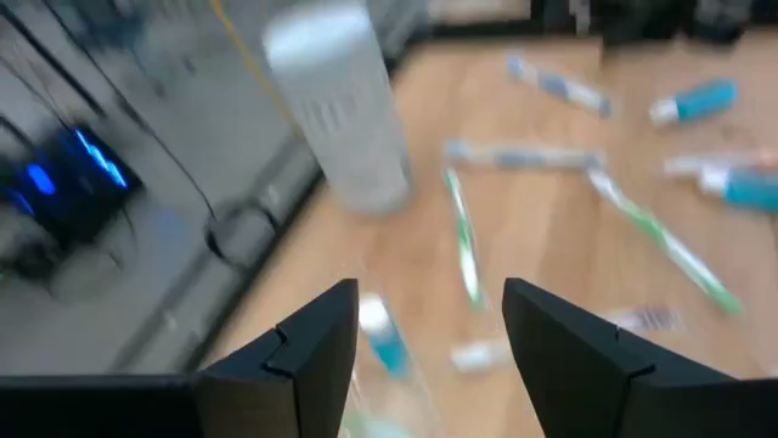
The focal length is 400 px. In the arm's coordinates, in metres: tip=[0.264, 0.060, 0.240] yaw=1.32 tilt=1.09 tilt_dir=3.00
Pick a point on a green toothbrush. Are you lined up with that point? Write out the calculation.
Green toothbrush: at (685, 259)
Spot straight below the gripper: below the picture
Gap right in the picture ≈ 0.202 m
Gap up in the picture ≈ 0.146 m
Picture right, in the arm's axes = (cos(yaw), sin(yaw)) = (cos(1.32), sin(1.32)) = (0.248, 0.969)
Picture up, in the arm's axes = (-sin(yaw), cos(yaw)) = (-0.969, 0.248)
Move = gap right × picture right + gap up × picture up = 0.202 × (0.248, 0.969) + 0.146 × (-0.969, 0.248) = (-0.091, 0.232) m
Target = tip + move = (0.264, 0.060) + (-0.091, 0.232) = (0.173, 0.292) m
Distance to move = √((-0.091)² + 0.232²) = 0.249 m
Lined up (within 0.02 m)? 0.249 ≥ 0.02, so no
